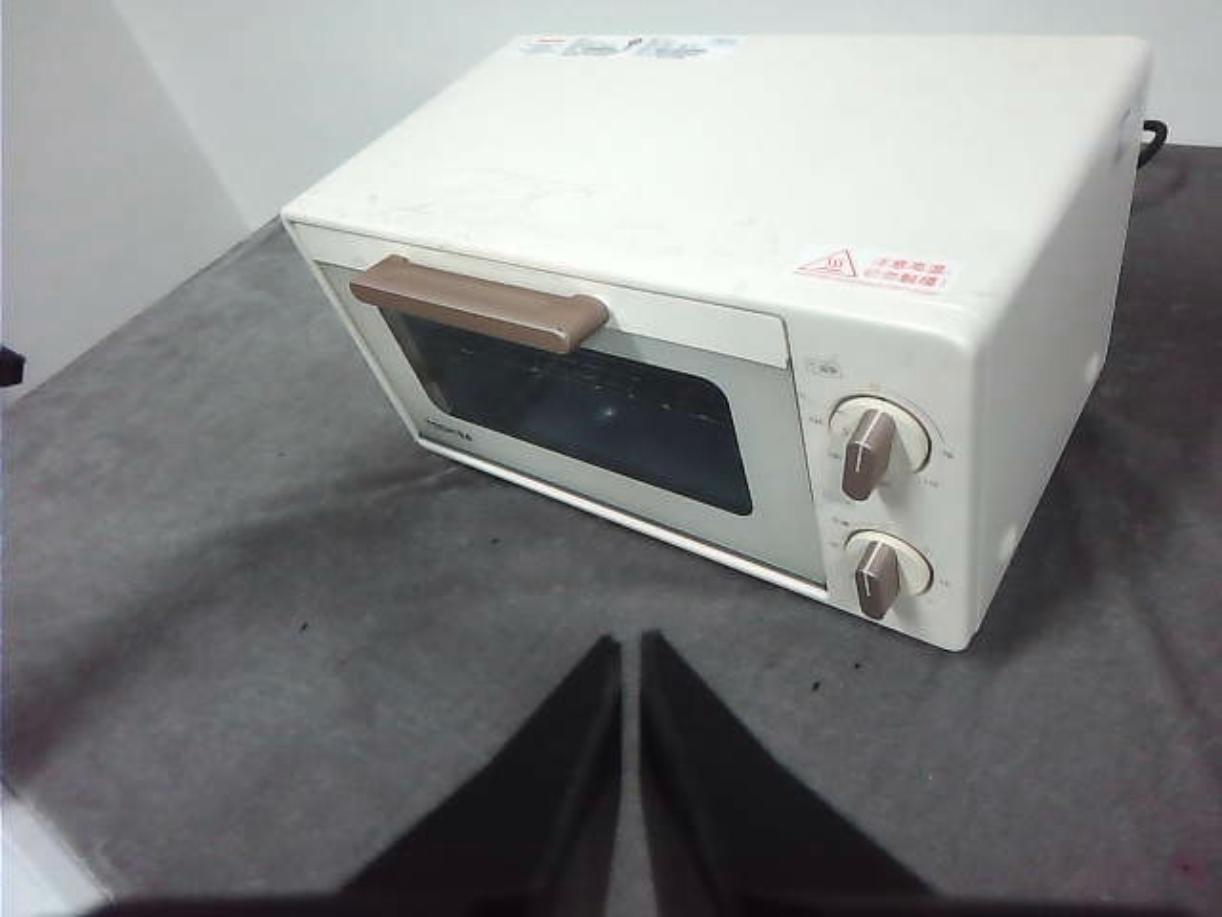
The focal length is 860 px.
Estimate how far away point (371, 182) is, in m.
0.442
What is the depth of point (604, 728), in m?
0.096
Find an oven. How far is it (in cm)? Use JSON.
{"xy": [764, 308], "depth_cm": 29.4}
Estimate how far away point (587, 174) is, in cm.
38.6
